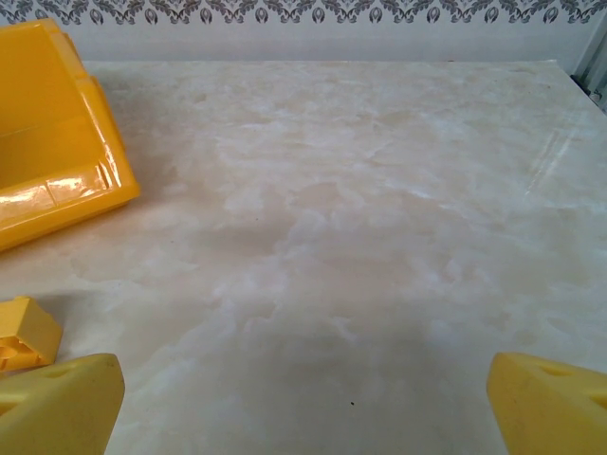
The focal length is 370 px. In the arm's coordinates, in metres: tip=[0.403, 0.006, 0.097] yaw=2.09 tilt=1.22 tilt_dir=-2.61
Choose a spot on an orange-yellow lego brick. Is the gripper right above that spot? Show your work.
Orange-yellow lego brick: at (30, 334)
Where the gripper would land: below the image
Offset right in the image ≈ -0.129 m
Offset up in the image ≈ 0.046 m
Image right, in the arm's axes = (cos(yaw), sin(yaw)) = (cos(2.09), sin(2.09)) = (-0.496, 0.868)
Image up, in the arm's axes = (-sin(yaw), cos(yaw)) = (-0.868, -0.496)
Move = offset right · image right + offset up · image up = -0.129 · (-0.496, 0.868) + 0.046 · (-0.868, -0.496) = (0.024, -0.135) m
Target = tip + move = (0.403, 0.006) + (0.024, -0.135) = (0.427, -0.129) m
Length of the move = √(0.024² + (-0.135)²) = 0.137 m
Lined up (within 0.02 m)? 0.137 ≥ 0.02, so no
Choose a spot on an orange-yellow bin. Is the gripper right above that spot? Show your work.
Orange-yellow bin: at (66, 172)
Where the gripper would land: below the image
Offset right in the image ≈ -0.137 m
Offset up in the image ≈ 0.133 m
Image right, in the arm's axes = (cos(yaw), sin(yaw)) = (cos(2.09), sin(2.09)) = (-0.496, 0.868)
Image up, in the arm's axes = (-sin(yaw), cos(yaw)) = (-0.868, -0.496)
Move = offset right · image right + offset up · image up = -0.137 · (-0.496, 0.868) + 0.133 · (-0.868, -0.496) = (-0.047, -0.185) m
Target = tip + move = (0.403, 0.006) + (-0.047, -0.185) = (0.356, -0.179) m
Length of the move = √((-0.047)² + (-0.185)²) = 0.191 m
Lined up (within 0.02 m)? 0.191 ≥ 0.02, so no
